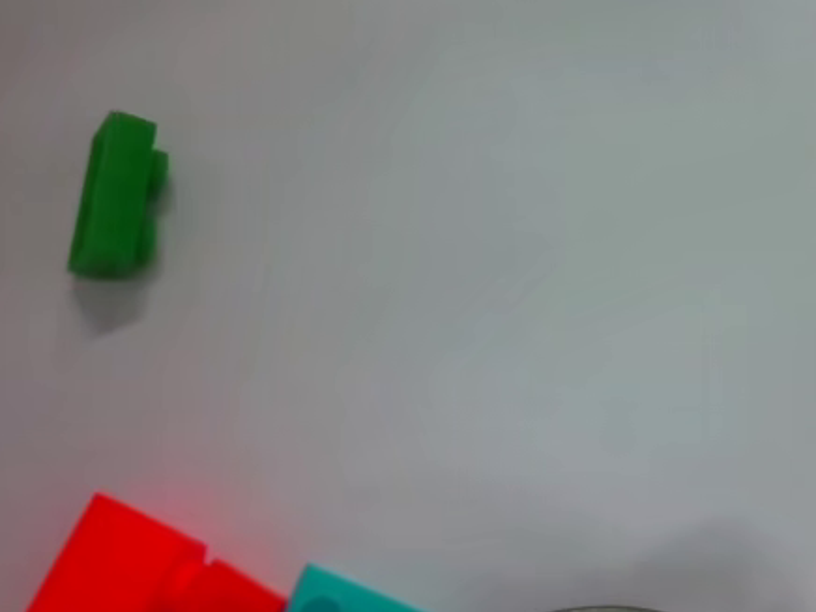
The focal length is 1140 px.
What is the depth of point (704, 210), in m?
0.240
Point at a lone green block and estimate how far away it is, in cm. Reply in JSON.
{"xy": [116, 193], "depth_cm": 22.9}
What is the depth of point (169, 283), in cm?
23.6
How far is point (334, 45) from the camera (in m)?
0.256
